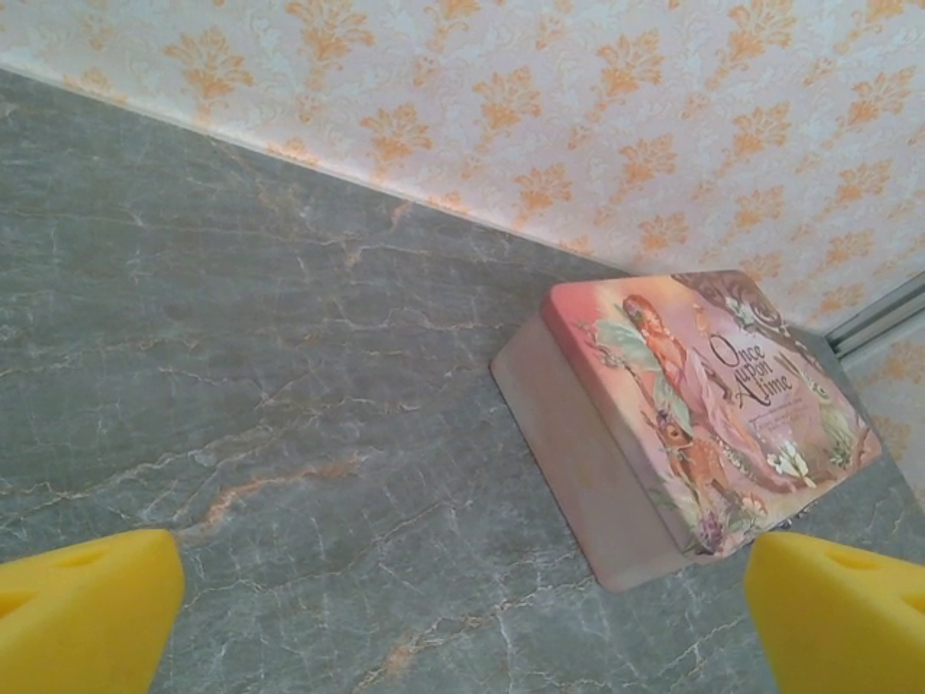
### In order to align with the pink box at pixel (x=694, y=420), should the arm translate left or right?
right

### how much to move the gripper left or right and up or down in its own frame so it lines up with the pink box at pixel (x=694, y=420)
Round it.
5 inches to the right, then 5 inches down

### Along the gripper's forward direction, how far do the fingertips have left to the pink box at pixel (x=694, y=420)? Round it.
9 inches

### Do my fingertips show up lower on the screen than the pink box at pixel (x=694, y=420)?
yes

